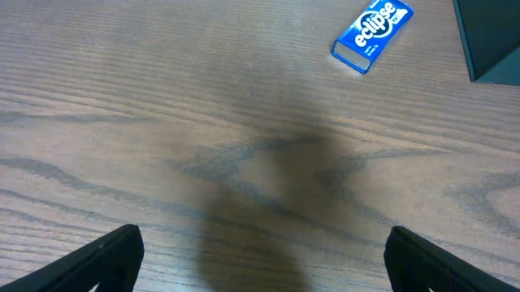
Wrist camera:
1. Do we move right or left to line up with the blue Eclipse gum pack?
From the hand's current position, the blue Eclipse gum pack is to the right.
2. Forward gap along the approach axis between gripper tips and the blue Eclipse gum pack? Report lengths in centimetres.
Moving straight along its axis, the tool tip reaches the level of the blue Eclipse gum pack after 17.0 centimeters.
